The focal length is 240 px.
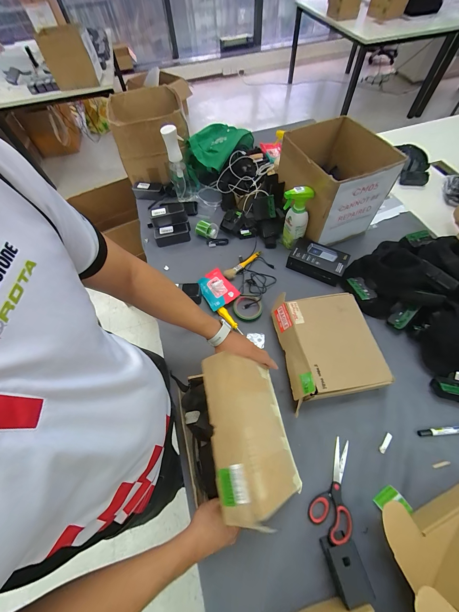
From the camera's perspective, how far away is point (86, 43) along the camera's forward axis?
64.43 inches

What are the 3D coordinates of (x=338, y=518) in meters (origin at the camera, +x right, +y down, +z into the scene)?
(0.228, 0.443, 0.491)

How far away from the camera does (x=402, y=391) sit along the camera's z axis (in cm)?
62.0

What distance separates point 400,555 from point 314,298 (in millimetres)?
538

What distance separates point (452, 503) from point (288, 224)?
2.610ft

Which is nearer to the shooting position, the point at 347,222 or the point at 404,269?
the point at 404,269

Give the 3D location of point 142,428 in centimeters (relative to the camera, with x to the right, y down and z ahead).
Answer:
(-12.2, 17.3, 33.2)

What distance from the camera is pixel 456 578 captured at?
0.37 meters

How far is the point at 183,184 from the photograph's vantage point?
96.2 centimetres

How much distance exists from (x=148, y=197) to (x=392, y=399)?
44.65 inches

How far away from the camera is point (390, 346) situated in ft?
2.24

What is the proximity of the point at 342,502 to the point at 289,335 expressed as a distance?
376 millimetres

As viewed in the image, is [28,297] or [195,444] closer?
[28,297]

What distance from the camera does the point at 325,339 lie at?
621 mm

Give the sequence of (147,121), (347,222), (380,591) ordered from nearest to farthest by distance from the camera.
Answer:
(380,591) → (347,222) → (147,121)

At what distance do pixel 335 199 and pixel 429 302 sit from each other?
37.8 cm

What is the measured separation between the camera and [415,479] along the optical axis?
0.52 meters

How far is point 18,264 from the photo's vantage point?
194 millimetres

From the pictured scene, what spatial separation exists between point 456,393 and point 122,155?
133.5cm

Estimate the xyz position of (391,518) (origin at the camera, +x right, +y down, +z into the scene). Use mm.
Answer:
(317, 415, 459)

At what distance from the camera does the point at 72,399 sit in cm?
23.0

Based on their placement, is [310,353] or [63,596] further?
[310,353]

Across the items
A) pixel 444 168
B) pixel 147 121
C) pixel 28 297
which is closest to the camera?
pixel 28 297
